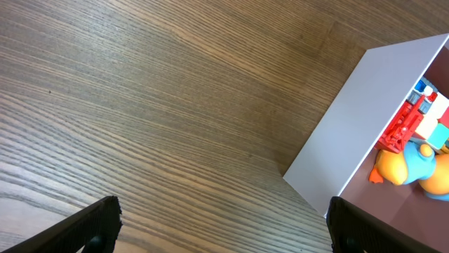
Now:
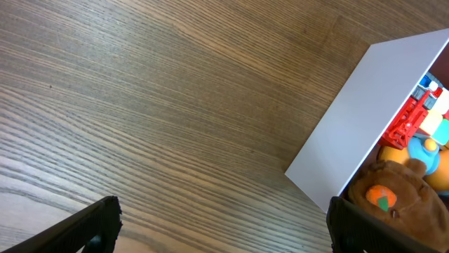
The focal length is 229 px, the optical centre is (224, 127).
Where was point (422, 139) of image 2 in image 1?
[418, 144]
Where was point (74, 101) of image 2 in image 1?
[73, 106]
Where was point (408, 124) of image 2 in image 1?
[404, 128]
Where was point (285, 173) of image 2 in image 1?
[283, 177]
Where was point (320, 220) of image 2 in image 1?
[319, 223]
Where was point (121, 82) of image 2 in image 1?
[120, 87]
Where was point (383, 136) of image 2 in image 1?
[380, 140]
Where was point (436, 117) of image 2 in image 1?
[431, 121]
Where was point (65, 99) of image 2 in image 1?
[64, 104]
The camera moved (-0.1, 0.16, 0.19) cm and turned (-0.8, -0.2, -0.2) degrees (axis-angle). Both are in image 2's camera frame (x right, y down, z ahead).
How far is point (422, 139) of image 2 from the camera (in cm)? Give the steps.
Match in image 1: (418, 144)
Lens distortion: small
Without the rotation = (418, 144) rotated by (0.8, 0.2, 0.2) degrees = (419, 142)
Parallax in x = 419 - 422 = -3 px, too small to triangulate
Estimated depth: about 26.3 cm
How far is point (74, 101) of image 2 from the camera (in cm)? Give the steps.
Match in image 1: (73, 106)
Lens distortion: small
Without the rotation = (73, 106) rotated by (0.8, 0.2, 0.2) degrees = (74, 102)
Parallax in y = 102 - 101 = 1 px, too small to triangulate
Estimated depth: about 23.8 cm
